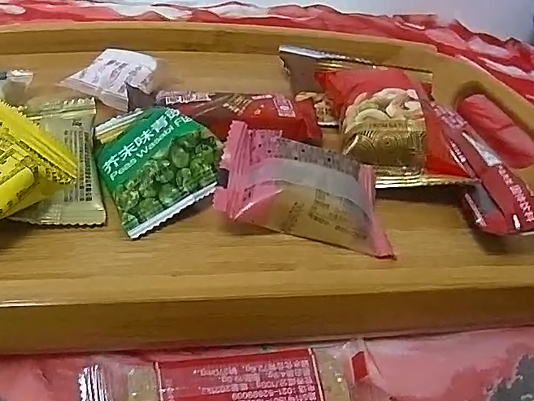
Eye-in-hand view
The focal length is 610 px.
From the viewpoint of this photo, the biscuit packet at (293, 188) is 207 mm away.
The real-world width of the biscuit packet at (293, 188) is close to 33 mm.
Measured from the camera, the wooden tray is 174 mm away.
The overall length of the biscuit packet at (293, 188) works out to 58 mm.
Between the biscuit packet at (293, 188) and the wooden tray at (202, 280), the distance is 56 mm.
